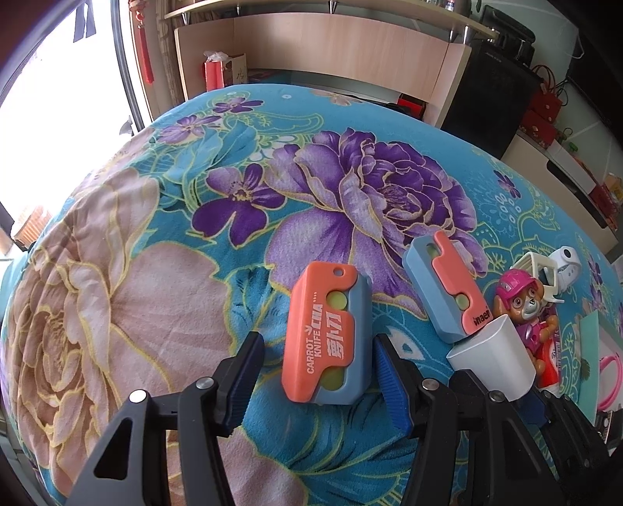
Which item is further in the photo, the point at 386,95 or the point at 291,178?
the point at 386,95

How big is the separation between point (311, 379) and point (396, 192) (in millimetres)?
160

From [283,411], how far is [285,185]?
15.0 cm

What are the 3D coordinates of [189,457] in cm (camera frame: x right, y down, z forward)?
(-3.4, 4.8, 4.3)

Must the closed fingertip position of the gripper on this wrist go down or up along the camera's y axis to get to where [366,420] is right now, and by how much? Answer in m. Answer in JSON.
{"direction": "down", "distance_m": 0.038}

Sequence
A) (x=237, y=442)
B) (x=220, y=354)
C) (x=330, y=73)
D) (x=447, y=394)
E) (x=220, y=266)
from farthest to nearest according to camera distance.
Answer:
(x=330, y=73)
(x=220, y=266)
(x=220, y=354)
(x=237, y=442)
(x=447, y=394)

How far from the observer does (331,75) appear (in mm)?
979

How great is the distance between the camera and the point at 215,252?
0.140 m

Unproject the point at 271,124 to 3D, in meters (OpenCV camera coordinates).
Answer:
(-0.048, -0.164, 0.220)

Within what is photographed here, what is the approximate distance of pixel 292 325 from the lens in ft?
0.359

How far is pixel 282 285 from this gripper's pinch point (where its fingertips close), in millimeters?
34

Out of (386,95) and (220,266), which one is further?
(386,95)

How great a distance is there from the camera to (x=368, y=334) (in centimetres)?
11.3

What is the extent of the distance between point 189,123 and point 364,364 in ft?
0.998

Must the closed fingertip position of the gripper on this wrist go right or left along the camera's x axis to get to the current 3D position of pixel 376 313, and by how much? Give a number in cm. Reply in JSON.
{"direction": "right", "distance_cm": 3.5}

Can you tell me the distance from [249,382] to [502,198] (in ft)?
0.972

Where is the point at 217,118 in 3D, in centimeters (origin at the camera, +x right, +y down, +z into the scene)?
(-11.7, -18.5, 22.2)

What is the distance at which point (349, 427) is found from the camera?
99 mm

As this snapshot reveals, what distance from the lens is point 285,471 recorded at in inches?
3.36

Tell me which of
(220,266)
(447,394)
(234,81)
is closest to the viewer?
(447,394)

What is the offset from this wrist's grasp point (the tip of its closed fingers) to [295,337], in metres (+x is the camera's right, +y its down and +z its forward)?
(-0.009, -0.007, -0.026)

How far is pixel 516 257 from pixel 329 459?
224 mm

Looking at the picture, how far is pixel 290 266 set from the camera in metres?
0.141

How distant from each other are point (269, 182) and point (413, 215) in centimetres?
11.4

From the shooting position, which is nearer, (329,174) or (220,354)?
(220,354)

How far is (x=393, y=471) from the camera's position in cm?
8.7

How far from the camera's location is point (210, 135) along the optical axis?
0.202 meters
